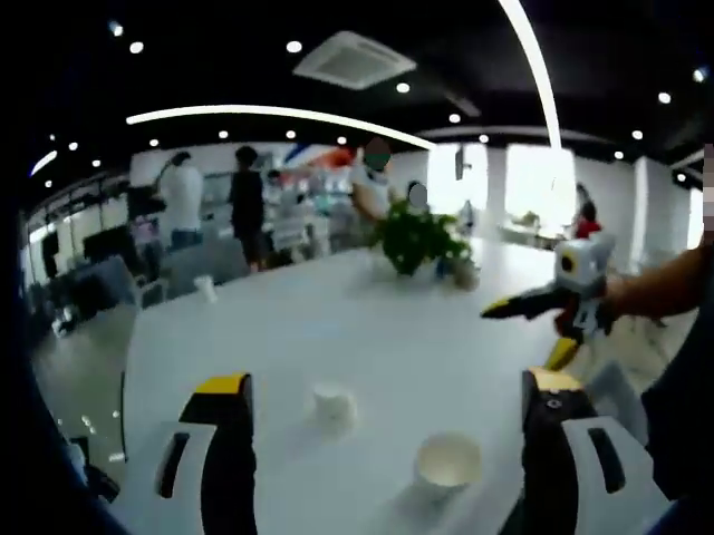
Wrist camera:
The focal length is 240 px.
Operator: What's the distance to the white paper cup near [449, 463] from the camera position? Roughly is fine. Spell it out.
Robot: nineteen centimetres
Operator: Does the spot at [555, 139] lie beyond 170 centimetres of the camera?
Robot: yes
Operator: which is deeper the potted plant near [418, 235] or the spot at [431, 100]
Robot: the spot at [431, 100]
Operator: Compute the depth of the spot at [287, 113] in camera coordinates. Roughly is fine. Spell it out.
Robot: two hundred ninety-six centimetres
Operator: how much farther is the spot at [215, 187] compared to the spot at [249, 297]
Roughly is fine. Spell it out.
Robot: two hundred eighty-one centimetres
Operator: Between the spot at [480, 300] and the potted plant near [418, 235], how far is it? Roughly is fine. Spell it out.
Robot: thirty-two centimetres
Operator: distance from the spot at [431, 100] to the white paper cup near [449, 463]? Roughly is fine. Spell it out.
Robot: four hundred fifty-one centimetres
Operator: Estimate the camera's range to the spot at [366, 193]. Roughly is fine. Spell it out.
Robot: one hundred seventy centimetres
